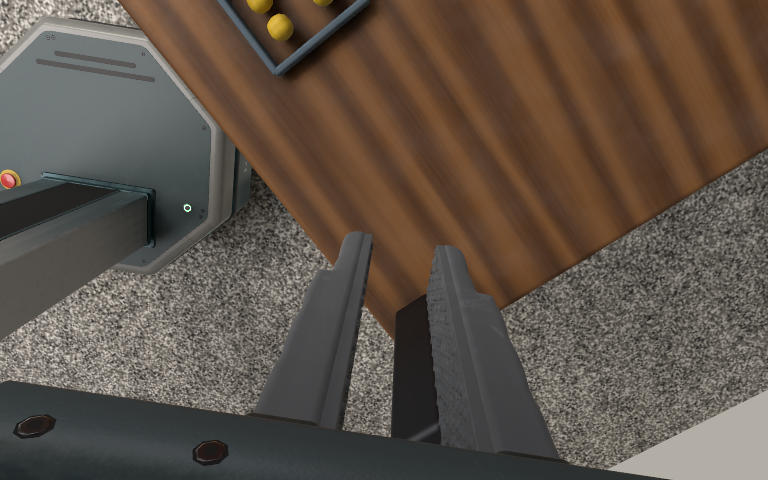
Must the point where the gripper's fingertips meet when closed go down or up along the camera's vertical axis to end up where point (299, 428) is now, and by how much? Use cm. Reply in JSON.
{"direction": "down", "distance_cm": 1.8}

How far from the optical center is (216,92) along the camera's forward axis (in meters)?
0.531

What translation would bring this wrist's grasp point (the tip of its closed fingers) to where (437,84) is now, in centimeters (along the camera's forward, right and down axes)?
(31.2, 4.9, -17.3)

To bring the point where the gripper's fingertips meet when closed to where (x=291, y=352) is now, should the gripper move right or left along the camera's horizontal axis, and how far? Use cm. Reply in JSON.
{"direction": "left", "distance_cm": 2.8}

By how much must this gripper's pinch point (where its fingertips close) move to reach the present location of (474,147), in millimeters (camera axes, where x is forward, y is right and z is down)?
(331, 91, -111)

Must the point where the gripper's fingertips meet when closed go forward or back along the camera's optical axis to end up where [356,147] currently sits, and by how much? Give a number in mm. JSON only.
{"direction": "forward", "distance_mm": 336}

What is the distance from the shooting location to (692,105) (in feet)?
1.692

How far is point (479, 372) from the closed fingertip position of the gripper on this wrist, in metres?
0.095

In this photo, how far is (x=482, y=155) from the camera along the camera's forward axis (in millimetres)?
541

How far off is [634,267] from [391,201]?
109.9 cm

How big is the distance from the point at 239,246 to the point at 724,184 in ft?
4.375

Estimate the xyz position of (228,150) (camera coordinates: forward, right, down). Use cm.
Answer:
(111.4, -34.9, -20.1)

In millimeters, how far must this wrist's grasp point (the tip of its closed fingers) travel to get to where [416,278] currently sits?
385

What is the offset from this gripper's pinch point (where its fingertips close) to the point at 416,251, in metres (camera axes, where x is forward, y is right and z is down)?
(0.372, 0.031, 0.003)

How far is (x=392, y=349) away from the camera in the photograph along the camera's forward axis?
1.517 m

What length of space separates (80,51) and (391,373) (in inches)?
45.54

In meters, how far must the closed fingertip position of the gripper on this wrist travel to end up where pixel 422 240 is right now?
0.369

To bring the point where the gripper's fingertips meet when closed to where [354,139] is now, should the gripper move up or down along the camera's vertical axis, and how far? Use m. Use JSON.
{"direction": "up", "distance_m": 0.120}

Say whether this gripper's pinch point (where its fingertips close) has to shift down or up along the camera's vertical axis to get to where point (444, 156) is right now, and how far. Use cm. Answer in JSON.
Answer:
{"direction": "up", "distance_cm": 10.2}

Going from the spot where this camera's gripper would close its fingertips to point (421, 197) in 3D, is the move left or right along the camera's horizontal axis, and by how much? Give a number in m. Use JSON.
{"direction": "right", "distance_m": 0.035}
